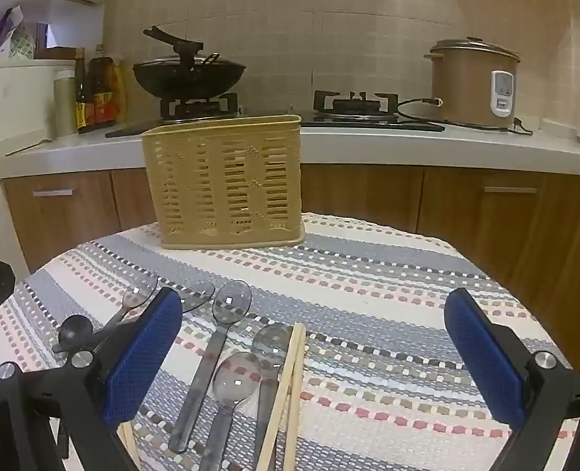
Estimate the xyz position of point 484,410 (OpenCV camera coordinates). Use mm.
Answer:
(125, 122, 161)

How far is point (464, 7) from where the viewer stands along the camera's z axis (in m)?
0.816

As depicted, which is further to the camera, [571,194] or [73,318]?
[571,194]

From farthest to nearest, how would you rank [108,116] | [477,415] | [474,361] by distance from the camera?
[108,116] > [477,415] > [474,361]

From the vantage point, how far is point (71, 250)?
386mm

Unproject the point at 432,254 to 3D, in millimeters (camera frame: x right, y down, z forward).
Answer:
(160, 24, 336)

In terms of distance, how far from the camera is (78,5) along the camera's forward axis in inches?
30.26

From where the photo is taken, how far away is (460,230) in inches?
22.91

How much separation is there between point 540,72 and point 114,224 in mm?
1567

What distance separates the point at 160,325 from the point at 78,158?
612mm

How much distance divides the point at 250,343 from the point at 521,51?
137.8cm

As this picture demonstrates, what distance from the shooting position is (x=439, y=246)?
0.359m

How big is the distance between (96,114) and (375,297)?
1.006 metres

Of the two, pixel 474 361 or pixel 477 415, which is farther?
pixel 477 415

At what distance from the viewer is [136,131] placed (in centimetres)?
60.9

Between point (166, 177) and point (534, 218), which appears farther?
point (534, 218)

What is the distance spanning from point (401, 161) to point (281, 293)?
33.7 cm

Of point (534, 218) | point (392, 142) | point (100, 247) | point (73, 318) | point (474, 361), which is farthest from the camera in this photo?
point (534, 218)

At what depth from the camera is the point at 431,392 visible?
0.606 feet

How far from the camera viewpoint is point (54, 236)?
0.629 meters

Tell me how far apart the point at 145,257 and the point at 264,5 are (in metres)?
0.958

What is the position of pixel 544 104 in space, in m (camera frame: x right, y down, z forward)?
(1.053, -0.522, 0.924)

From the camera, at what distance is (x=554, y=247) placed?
0.593 metres
